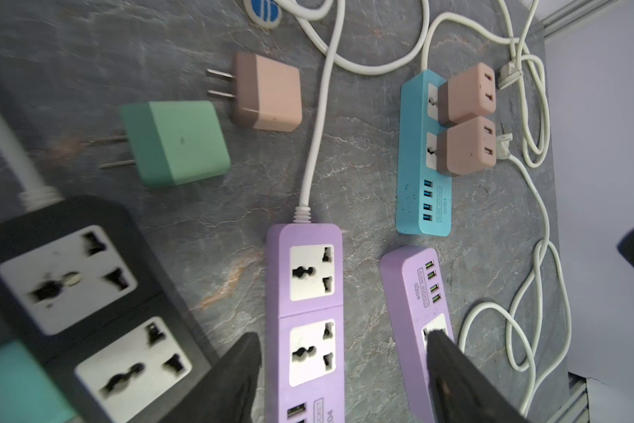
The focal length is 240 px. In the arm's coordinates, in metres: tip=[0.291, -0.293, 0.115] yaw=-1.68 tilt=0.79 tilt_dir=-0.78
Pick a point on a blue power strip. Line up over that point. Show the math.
Blue power strip: pixel (413, 177)
Where the gripper would land: (278, 307)
Error right in the picture ~ 0.134 m
Error up in the picture ~ 0.097 m
Picture right, in the arm's axes = (cos(yaw), sin(yaw)) = (cos(-1.68), sin(-1.68)) = (-0.109, -0.994)
Picture up, in the arm's axes = (-sin(yaw), cos(yaw)) = (0.994, -0.109)
Move = error right * picture right + error up * picture up = 0.134 * (-0.109, -0.994) + 0.097 * (0.994, -0.109) = (0.082, -0.144) m
New position = tip + move = (0.291, -0.293) + (0.082, -0.144) = (0.373, -0.437) m
Distance to move = sqrt(0.082**2 + (-0.144)**2) = 0.166 m
Lined up before moving (within 0.02 m)? 0.166 >= 0.02, so no
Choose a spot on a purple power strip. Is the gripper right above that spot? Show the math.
Purple power strip: pixel (410, 314)
Where the gripper would land: (278, 307)
Error right in the picture ~ 0.120 m
Error up in the picture ~ -0.021 m
Picture right, in the arm's axes = (cos(yaw), sin(yaw)) = (cos(-1.68), sin(-1.68)) = (-0.109, -0.994)
Picture up, in the arm's axes = (-sin(yaw), cos(yaw)) = (0.994, -0.109)
Move = error right * picture right + error up * picture up = 0.120 * (-0.109, -0.994) + (-0.021) * (0.994, -0.109) = (-0.034, -0.117) m
New position = tip + move = (0.291, -0.293) + (-0.034, -0.117) = (0.257, -0.410) m
Distance to move = sqrt((-0.034)**2 + (-0.117)**2) = 0.122 m
Lined up (within 0.02 m)? 0.122 >= 0.02, so no
